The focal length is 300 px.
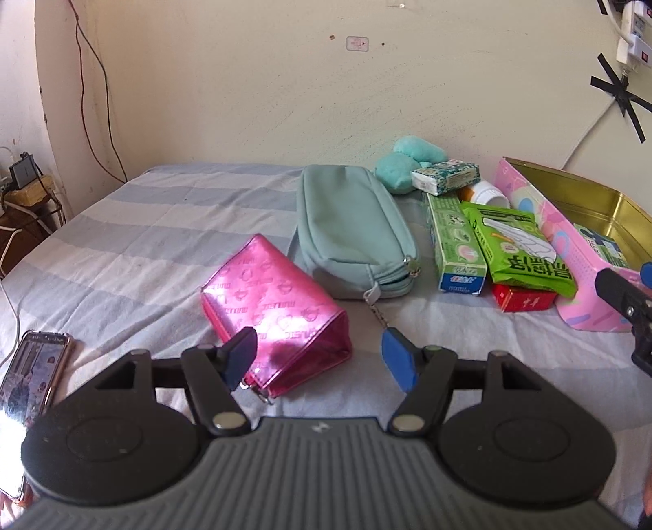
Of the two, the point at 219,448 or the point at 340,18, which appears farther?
the point at 340,18

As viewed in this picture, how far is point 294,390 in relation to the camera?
7.09 inches

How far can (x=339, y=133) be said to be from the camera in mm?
470

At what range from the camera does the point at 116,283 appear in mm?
260

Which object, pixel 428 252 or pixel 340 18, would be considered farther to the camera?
pixel 340 18

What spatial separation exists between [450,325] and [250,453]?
204 mm

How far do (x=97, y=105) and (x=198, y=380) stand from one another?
72.6cm

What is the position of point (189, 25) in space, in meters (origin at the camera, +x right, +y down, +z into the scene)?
(-0.225, -0.416, 0.376)

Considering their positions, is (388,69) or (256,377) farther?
(388,69)

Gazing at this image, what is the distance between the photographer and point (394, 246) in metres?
0.267

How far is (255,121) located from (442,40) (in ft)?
1.113

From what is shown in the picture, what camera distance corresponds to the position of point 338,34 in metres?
0.368

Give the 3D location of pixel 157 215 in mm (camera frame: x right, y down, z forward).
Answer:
(-218, -63, 371)

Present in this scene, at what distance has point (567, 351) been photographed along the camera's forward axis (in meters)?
0.182

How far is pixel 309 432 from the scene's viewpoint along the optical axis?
5.8cm

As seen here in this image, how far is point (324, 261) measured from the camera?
22.8cm

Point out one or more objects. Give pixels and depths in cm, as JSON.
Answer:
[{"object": "glossy pink zip pouch", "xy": [274, 314], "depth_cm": 18.1}]

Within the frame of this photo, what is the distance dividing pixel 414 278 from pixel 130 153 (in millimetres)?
636
